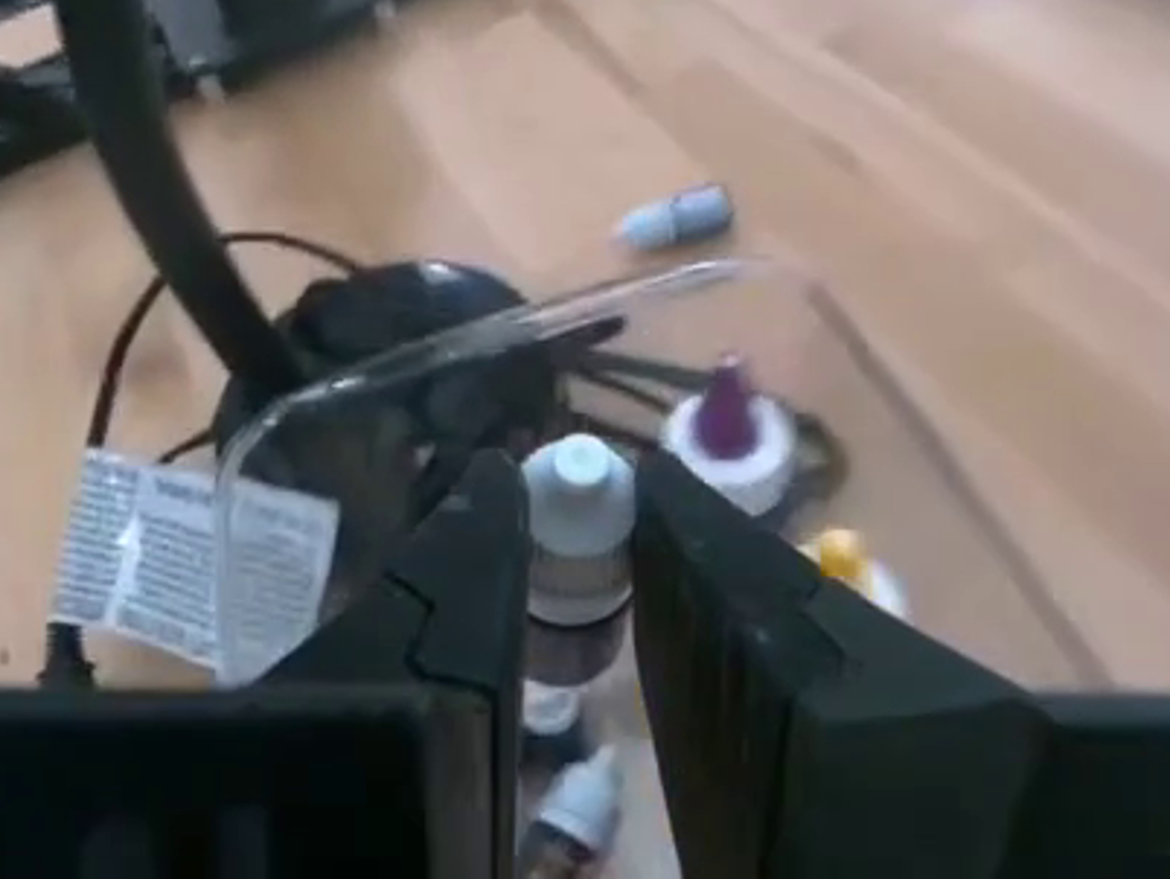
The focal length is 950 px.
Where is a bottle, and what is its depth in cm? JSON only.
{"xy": [583, 481], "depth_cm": 10.3}
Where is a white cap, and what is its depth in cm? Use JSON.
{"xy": [589, 787], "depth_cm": 24.8}
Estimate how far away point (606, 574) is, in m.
0.11
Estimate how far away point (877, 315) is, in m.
0.35
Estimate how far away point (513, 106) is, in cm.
47.4
